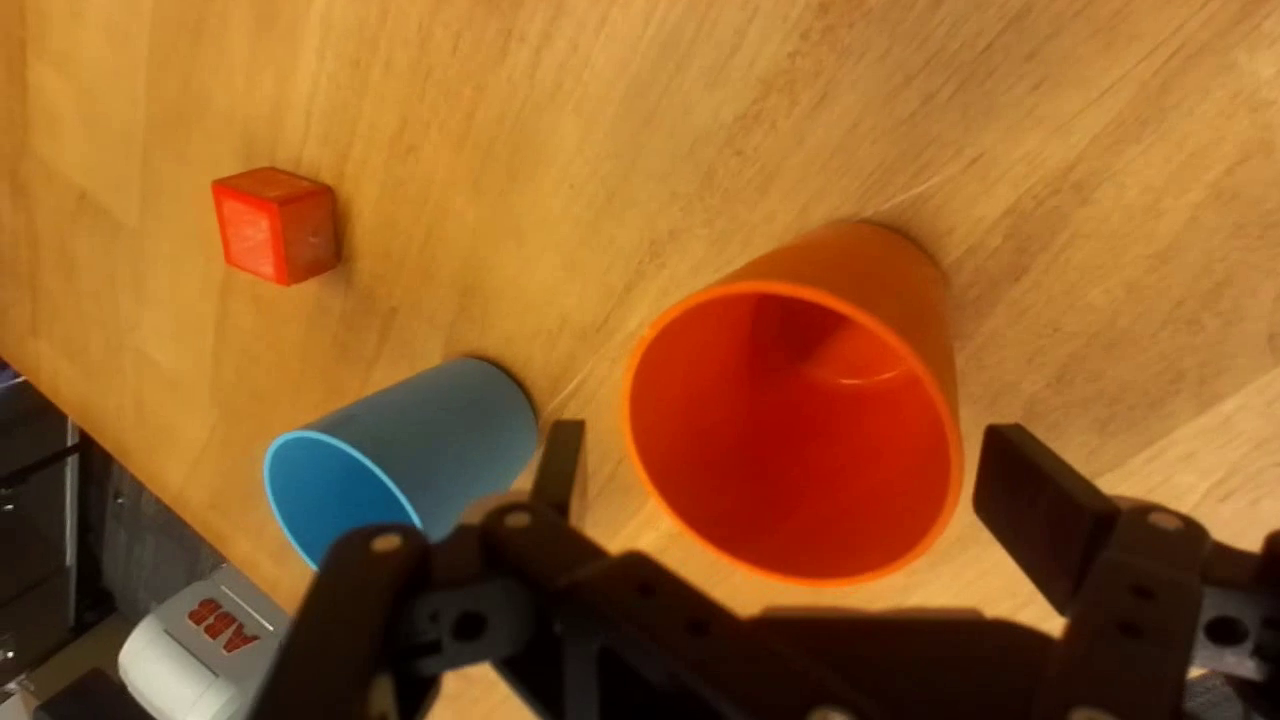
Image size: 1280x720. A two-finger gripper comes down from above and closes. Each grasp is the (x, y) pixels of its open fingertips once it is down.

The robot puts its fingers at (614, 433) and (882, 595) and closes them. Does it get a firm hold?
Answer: No

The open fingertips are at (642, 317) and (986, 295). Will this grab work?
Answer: Yes

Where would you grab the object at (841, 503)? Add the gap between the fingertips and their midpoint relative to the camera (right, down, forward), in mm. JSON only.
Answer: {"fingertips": [[650, 307], [985, 484]], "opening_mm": 90, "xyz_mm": [40, 7, 179]}

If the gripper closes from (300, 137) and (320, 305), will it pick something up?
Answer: Yes

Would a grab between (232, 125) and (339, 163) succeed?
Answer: No

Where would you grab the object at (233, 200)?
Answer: [[273, 115], [322, 314]]

